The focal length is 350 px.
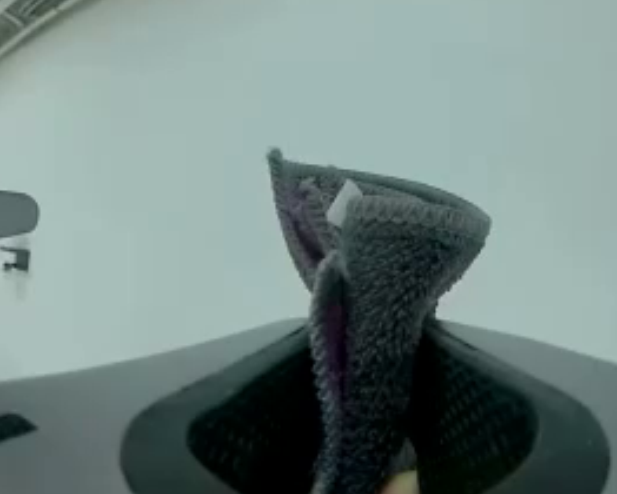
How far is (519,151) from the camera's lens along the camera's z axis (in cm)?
57.5

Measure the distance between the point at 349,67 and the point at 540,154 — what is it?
0.473 meters

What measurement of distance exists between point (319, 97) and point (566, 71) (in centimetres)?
55.7

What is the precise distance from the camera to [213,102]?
938 millimetres

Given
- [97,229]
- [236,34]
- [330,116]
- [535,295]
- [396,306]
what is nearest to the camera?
[396,306]

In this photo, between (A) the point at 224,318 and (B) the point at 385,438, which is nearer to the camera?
(B) the point at 385,438

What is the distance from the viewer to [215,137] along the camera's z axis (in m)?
0.921

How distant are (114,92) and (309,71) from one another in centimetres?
82.0

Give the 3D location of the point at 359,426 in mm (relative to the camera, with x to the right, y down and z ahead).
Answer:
(13, 53, 103)

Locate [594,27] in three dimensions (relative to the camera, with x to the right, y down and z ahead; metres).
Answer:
(0.591, -0.432, 0.484)

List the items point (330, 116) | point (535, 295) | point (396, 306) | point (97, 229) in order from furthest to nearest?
point (97, 229) → point (330, 116) → point (535, 295) → point (396, 306)

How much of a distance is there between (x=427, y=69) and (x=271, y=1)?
1.795 ft

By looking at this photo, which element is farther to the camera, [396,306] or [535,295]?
[535,295]

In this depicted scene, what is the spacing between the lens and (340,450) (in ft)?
0.349

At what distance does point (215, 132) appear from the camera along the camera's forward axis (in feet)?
3.024

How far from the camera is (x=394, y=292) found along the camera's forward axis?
90 mm

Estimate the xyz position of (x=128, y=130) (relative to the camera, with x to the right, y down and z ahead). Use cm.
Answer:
(-60.7, -35.2, 110.2)

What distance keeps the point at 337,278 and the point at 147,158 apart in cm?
110.3

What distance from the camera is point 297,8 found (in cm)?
83.2

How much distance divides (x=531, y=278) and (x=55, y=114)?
1.826 metres

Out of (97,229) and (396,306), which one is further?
(97,229)

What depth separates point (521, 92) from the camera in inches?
22.39

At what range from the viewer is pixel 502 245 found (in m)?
0.592
